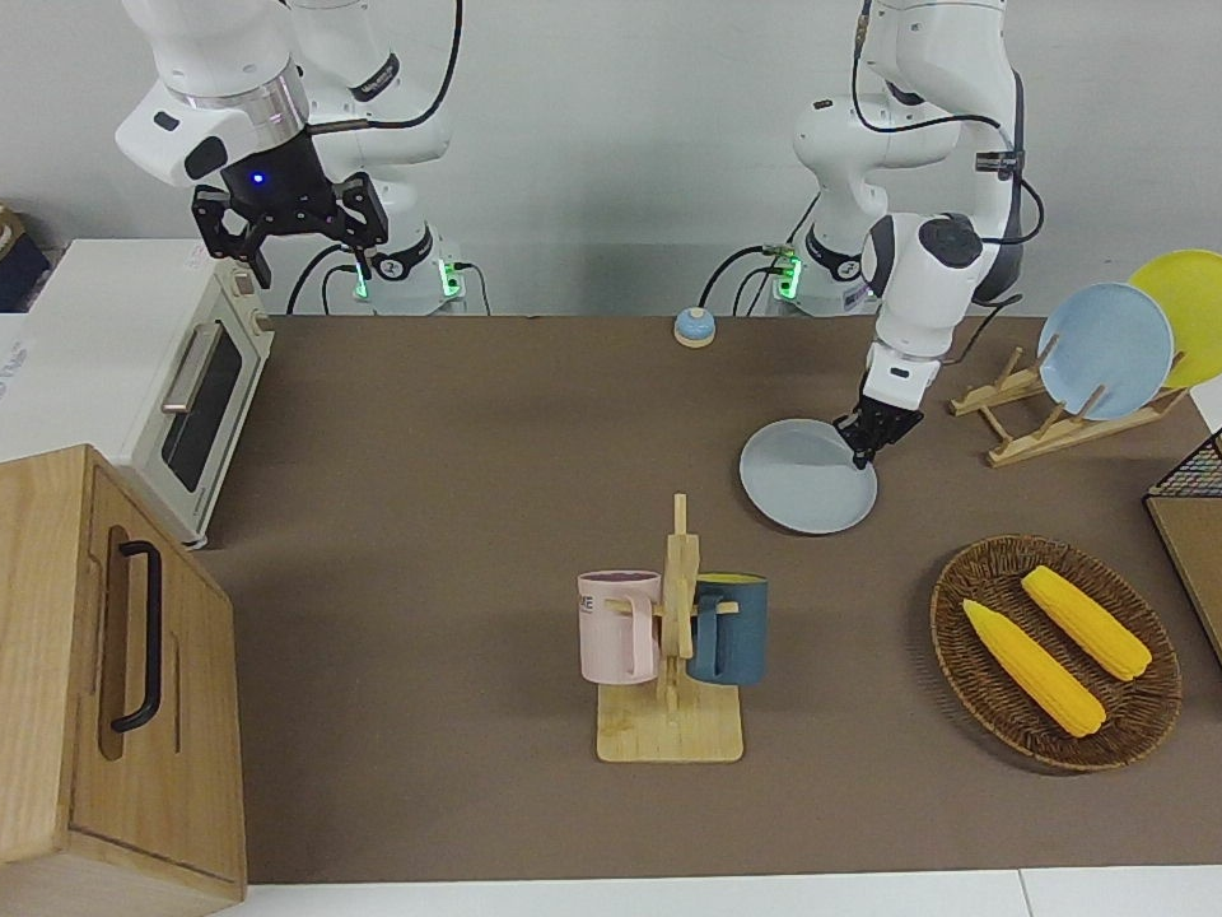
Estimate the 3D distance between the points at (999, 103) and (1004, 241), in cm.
14.8
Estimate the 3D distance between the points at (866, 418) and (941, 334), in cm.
15.5
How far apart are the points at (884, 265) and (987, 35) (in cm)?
25.2
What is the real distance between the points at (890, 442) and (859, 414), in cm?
8.6
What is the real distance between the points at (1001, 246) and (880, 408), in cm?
22.7
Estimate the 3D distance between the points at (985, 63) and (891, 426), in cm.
42.4
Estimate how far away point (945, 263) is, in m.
0.814
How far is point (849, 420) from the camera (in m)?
1.003
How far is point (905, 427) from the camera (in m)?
1.039
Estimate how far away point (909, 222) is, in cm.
89.0
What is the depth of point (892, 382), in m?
0.892
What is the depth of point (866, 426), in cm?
100.5
